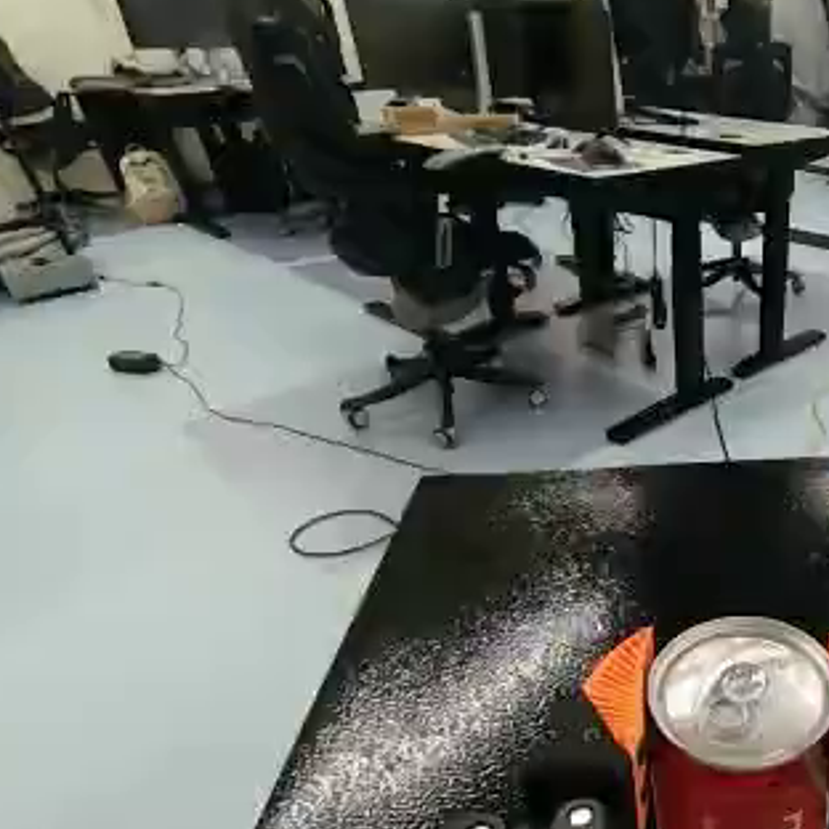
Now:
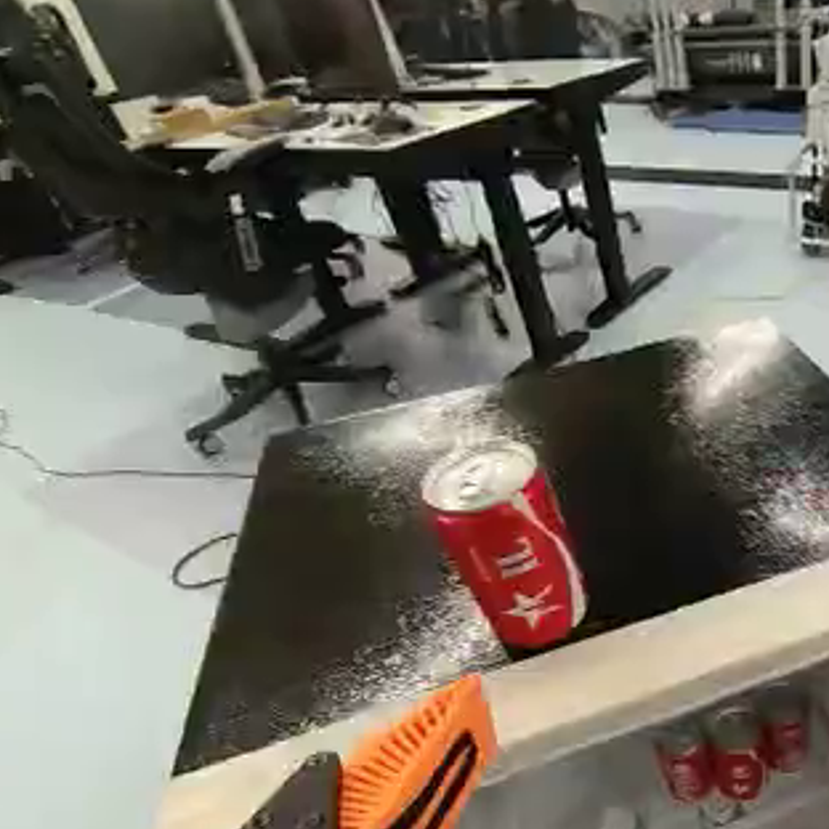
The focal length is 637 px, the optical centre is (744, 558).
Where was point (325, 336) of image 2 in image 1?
[487, 337]
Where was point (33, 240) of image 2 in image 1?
[257, 198]
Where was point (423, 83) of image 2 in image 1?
[638, 123]
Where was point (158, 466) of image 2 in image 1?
[308, 427]
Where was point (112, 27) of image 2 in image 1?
[371, 22]
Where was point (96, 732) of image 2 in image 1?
[173, 685]
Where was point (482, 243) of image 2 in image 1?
[655, 278]
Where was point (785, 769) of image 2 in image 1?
out of view
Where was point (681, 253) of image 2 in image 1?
out of view
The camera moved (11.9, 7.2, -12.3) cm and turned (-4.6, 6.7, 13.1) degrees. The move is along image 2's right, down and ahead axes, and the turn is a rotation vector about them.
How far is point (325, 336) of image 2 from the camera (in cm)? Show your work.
Match in image 1: (487, 337)
Lens distortion: small
Corrected for the turn = (487, 337) rotated by (4.6, -6.7, -13.1) degrees = (332, 342)
Disparity in x = 332 - 325 = 7 px, too small to triangulate
Estimated depth: about 253.5 cm
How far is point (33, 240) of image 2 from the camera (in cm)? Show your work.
Match in image 1: (257, 198)
Lens distortion: too large to triangulate
Estimated depth: about 376.9 cm
